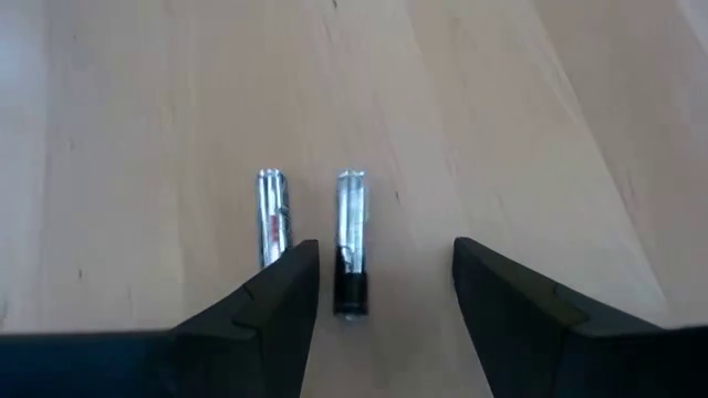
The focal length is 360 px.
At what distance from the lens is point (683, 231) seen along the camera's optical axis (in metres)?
0.10

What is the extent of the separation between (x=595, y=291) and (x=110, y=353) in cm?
11.5

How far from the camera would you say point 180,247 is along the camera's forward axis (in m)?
0.11

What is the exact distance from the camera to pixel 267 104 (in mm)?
123

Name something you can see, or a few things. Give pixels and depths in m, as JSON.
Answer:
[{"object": "batteries", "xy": [349, 243], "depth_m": 0.104}]

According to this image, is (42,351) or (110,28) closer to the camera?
(42,351)

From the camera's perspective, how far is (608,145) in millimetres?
113

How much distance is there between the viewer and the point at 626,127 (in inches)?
4.50

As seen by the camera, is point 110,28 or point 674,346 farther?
point 110,28

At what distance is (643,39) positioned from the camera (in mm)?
123

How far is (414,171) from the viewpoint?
11.4cm

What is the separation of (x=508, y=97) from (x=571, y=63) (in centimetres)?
2.6

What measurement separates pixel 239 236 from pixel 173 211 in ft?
0.08

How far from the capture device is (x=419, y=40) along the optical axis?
127 millimetres

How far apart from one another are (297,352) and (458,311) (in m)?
0.05

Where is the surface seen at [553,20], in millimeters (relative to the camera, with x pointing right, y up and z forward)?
(71, 63, 126)

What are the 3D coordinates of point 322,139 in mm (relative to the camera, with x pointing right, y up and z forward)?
(-10, 19, 118)

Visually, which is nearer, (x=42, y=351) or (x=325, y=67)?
(x=42, y=351)
